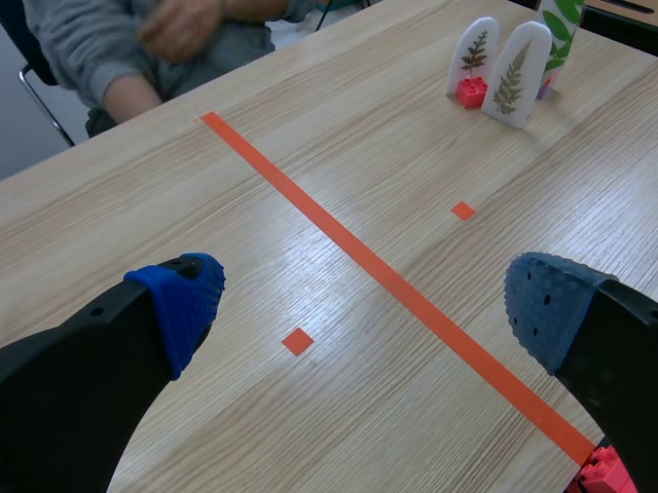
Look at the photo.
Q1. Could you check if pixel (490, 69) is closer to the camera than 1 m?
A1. Yes.

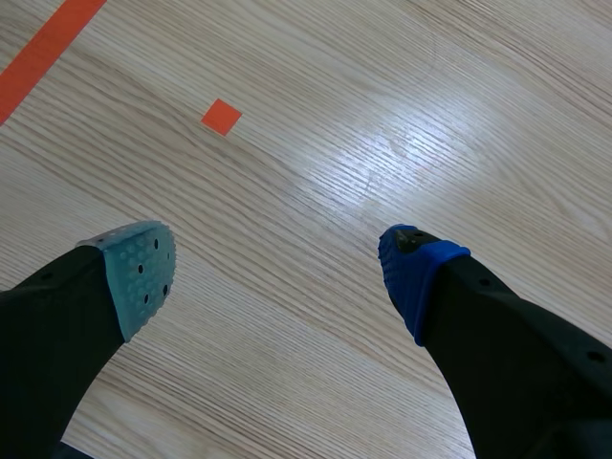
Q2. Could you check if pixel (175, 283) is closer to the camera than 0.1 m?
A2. No.

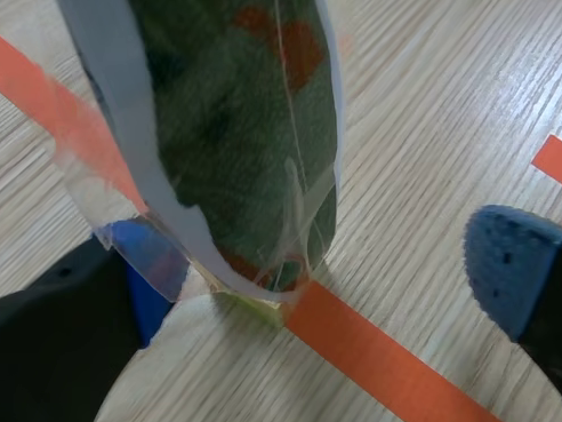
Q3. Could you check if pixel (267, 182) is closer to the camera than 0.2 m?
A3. Yes.

